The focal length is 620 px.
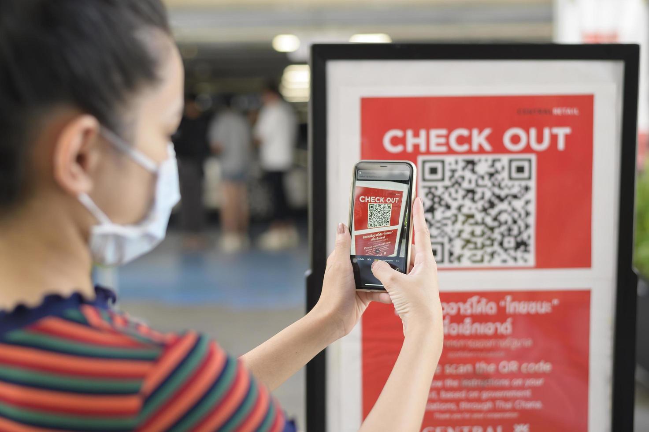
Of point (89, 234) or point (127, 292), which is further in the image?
point (127, 292)

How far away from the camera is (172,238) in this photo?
28.0ft

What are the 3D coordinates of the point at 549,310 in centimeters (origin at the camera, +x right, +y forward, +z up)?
(43, 119, -18)

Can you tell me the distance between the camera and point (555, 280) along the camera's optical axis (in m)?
1.19

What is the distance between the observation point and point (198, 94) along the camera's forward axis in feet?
38.6

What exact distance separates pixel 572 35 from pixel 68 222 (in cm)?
372

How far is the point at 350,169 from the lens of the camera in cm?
116

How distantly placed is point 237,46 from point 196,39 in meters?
0.96

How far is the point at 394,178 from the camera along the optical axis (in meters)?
1.04

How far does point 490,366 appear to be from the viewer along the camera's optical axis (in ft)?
3.94

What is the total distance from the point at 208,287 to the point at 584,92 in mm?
4734

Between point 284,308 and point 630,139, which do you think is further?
point 284,308

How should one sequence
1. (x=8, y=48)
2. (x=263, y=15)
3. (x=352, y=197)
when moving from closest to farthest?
(x=8, y=48) < (x=352, y=197) < (x=263, y=15)

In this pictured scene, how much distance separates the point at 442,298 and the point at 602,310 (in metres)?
0.31

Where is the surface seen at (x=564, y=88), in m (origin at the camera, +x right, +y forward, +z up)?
(0.45, 1.16, 0.24)

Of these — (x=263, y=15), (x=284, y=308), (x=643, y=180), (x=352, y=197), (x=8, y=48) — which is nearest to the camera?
(x=8, y=48)

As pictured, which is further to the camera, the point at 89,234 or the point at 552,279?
the point at 552,279

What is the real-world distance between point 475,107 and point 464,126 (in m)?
0.04

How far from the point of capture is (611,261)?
119cm

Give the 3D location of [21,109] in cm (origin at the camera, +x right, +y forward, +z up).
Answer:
(-29, 60, 10)

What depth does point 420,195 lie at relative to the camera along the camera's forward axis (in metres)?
1.17

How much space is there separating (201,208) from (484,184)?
6.76 m

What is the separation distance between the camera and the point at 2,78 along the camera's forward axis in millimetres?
596
